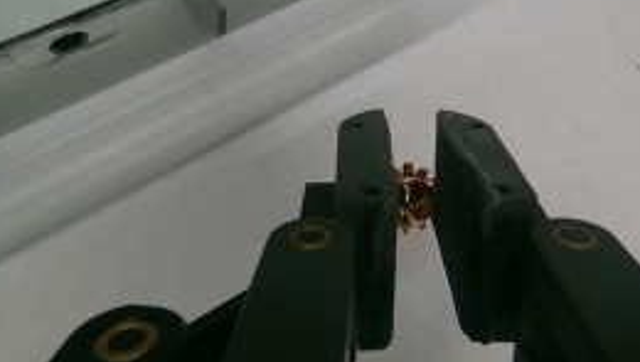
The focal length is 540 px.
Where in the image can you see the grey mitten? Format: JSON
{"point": null}
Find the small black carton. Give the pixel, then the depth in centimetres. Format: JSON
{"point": null, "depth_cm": null}
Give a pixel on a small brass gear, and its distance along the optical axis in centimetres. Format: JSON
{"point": [414, 198], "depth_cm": 10}
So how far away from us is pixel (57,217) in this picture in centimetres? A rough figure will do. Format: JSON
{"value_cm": 13}
